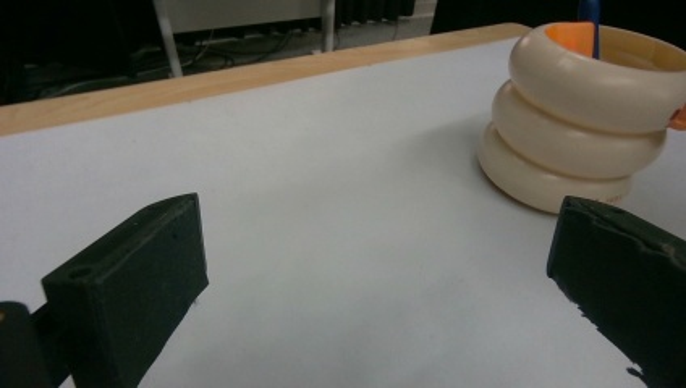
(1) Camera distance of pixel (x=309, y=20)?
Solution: roughly 82.2 inches
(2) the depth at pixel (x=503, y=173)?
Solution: roughly 9.4 inches
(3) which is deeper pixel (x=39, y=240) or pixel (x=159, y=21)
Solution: pixel (x=159, y=21)
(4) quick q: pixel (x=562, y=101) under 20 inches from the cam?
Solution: yes
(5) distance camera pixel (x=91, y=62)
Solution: roughly 56.6 inches
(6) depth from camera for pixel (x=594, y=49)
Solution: roughly 8.8 inches
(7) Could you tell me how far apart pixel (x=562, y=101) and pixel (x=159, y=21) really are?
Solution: roughly 62.9 inches
